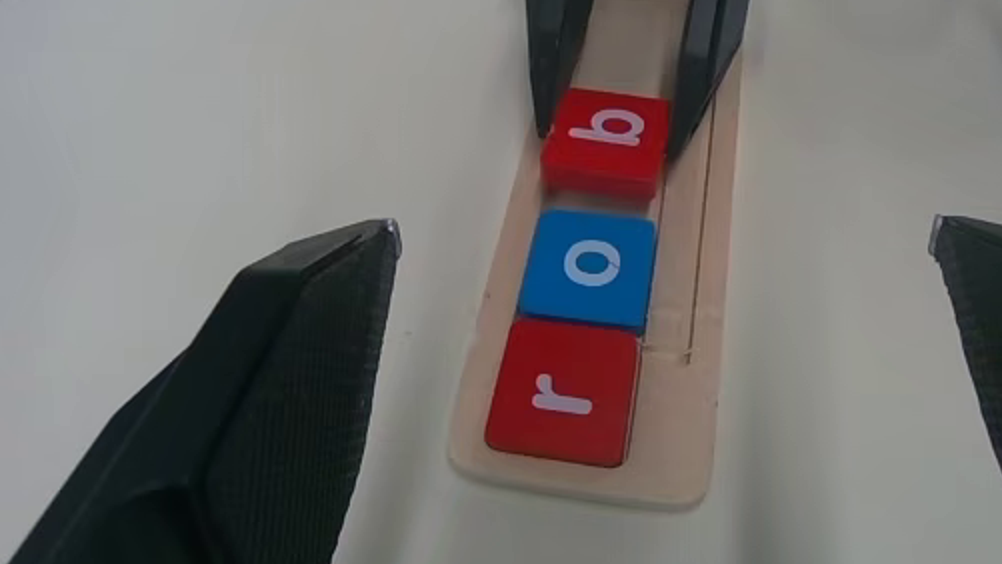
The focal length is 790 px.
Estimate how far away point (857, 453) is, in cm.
18.4
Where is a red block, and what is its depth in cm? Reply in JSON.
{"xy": [561, 405], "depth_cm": 19.1}
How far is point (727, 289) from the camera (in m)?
0.207
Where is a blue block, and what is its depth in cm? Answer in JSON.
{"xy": [589, 271], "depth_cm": 20.8}
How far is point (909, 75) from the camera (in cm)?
25.4
